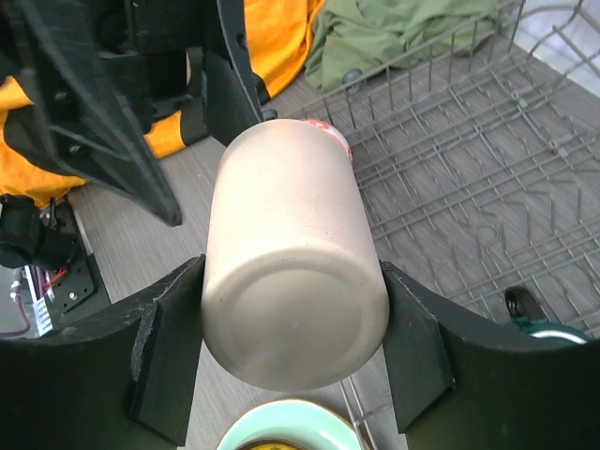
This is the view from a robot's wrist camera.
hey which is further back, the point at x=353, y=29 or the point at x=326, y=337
The point at x=353, y=29, by depth.

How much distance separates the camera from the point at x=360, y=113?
54.6 centimeters from the camera.

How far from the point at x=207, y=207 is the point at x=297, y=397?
Around 30.1 centimeters.

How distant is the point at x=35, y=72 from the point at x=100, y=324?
approx 14.4 centimeters

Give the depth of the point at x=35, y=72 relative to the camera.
Estimated at 16.2 centimeters.

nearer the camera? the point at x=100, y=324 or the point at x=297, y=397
Pretty sure it's the point at x=100, y=324.

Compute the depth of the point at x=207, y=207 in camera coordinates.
It's roughly 56.6 centimeters from the lens.

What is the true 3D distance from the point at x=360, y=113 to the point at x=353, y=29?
Roughly 11.8 centimeters.

